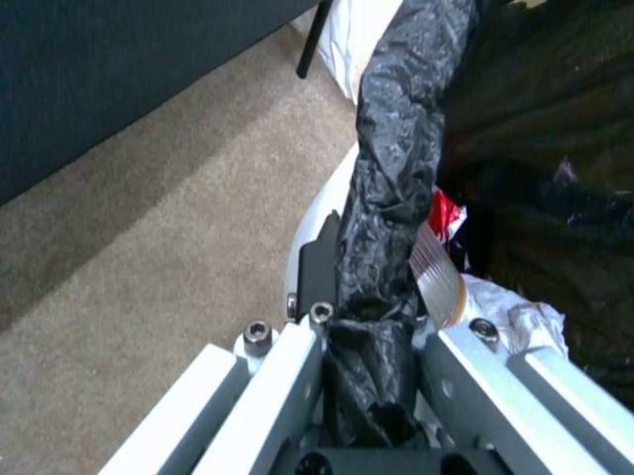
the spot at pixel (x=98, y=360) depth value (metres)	0.401
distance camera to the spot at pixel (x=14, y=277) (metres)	0.394
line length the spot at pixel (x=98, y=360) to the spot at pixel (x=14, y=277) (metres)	0.127
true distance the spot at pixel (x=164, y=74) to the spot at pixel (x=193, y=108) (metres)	0.289
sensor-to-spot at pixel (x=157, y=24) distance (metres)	0.279
